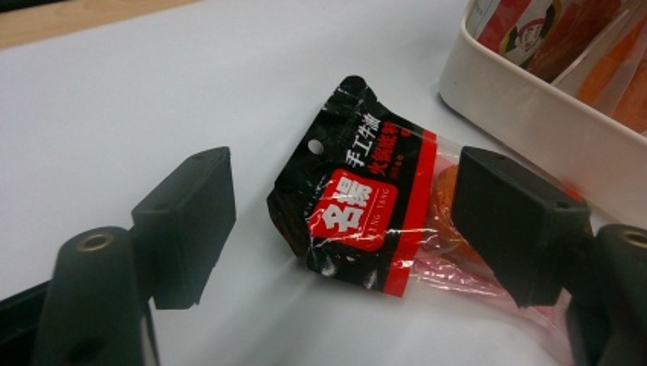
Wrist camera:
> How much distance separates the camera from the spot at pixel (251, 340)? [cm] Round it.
12
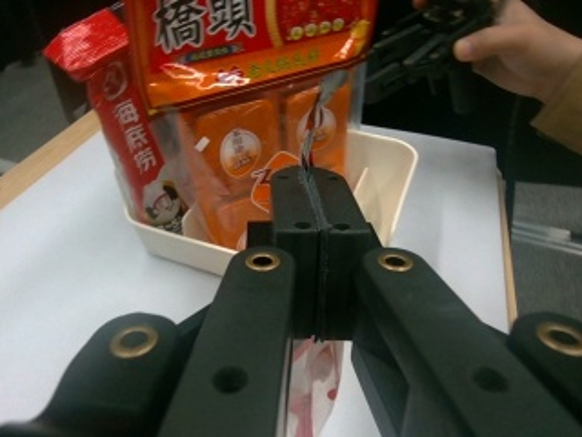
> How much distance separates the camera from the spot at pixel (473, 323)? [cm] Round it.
6
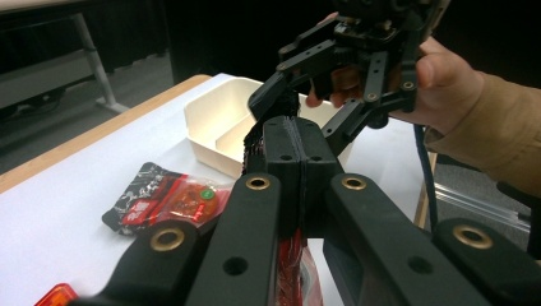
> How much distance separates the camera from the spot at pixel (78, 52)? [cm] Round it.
159
